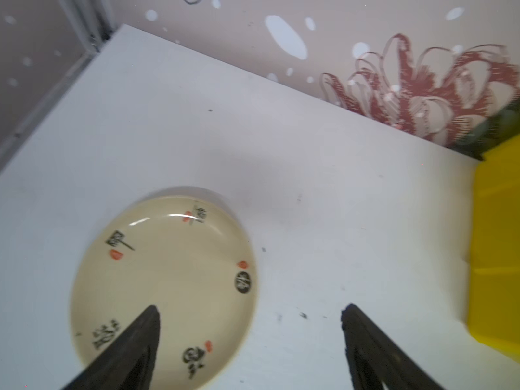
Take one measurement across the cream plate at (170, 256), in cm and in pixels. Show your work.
Actual size ≈ 15.2 cm
Edges: (82, 260), (251, 321)
Size in the image = sqrt((251 - 82)^2 + (321 - 260)^2) = 180 px
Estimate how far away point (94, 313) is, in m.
0.18
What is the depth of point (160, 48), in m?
0.30
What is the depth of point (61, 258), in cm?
19.7
